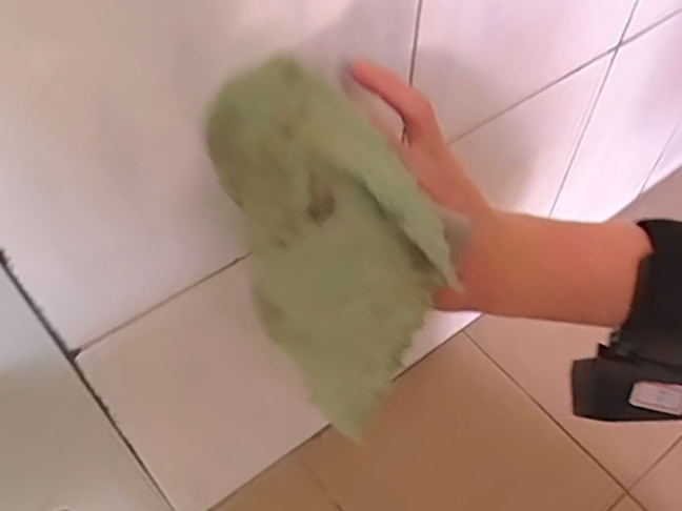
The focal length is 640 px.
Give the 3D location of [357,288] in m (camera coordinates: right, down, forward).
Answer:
(0.007, 0.015, 0.283)

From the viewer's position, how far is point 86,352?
305 mm

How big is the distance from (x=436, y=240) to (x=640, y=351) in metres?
0.124

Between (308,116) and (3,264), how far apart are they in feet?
0.415

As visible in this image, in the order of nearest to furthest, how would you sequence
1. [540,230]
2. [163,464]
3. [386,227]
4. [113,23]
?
1. [113,23]
2. [386,227]
3. [540,230]
4. [163,464]

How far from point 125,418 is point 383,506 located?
266mm

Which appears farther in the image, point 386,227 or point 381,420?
point 381,420

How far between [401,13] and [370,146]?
72mm

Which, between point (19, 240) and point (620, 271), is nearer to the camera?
point (19, 240)

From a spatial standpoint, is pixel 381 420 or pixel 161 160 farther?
pixel 381 420

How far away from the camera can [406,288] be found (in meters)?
0.284

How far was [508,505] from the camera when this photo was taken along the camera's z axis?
0.550 meters

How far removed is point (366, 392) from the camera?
30.0 centimetres

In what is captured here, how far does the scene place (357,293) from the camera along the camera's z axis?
284 millimetres

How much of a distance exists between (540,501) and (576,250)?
1.101 feet

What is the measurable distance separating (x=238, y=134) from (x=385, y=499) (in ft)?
1.316

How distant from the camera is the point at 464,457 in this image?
0.572m

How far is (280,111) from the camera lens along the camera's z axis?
0.244 metres

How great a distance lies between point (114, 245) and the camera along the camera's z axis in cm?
26.3

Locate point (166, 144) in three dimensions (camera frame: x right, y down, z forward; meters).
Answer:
(-0.067, -0.043, 0.249)

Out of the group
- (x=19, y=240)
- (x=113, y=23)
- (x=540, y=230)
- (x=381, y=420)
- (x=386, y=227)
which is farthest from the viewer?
(x=381, y=420)

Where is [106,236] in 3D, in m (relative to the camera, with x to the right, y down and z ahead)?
(-0.093, -0.008, 0.257)

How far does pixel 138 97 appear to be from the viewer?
227 mm
